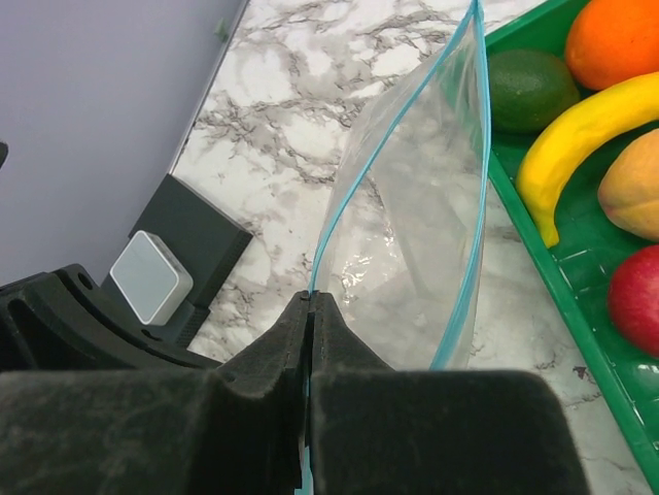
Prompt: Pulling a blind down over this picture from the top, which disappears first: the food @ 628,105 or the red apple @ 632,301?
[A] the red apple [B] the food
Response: B

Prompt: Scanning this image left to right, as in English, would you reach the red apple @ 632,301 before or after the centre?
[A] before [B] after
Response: B

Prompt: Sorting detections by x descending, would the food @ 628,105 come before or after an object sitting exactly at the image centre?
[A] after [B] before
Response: B

